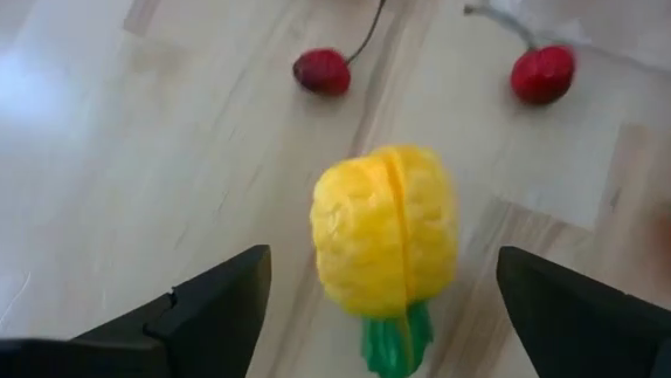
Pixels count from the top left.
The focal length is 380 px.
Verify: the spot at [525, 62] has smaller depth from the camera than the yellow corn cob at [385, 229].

no

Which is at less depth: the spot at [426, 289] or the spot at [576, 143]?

the spot at [426, 289]

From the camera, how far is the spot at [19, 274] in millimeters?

about 159 mm

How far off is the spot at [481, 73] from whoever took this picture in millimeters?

about 167 mm

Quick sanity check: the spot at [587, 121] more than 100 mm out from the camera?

yes

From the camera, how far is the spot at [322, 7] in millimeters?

about 178 mm

